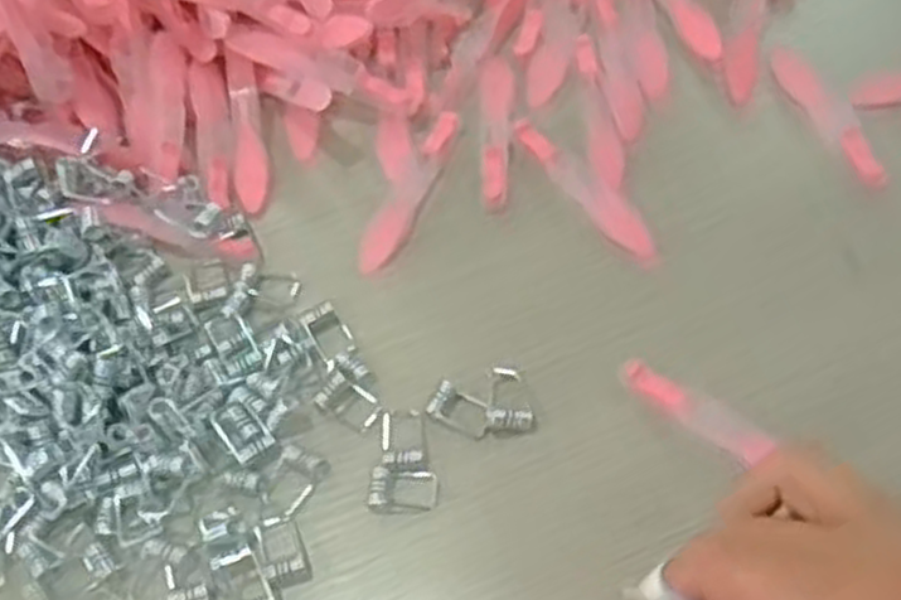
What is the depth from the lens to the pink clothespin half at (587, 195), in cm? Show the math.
Edges: (518, 120), (655, 258)
Real size parallel to the image plane ≈ 7.5 cm
Size in the image = √((655 - 518)² + (258 - 120)²) = 194 px
Focal length ≈ 990 px
Distance = focal length × real size / size in the image = 990 × 7.5 / 194 = 38.3 cm
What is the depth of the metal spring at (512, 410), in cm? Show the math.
Edges: (512, 367), (512, 435)
Real size parallel to the image plane ≈ 2.4 cm
Size in the image = 435 - 367 = 68 px
Distance = focal length × real size / size in the image = 990 × 2.4 / 68 = 34.9 cm
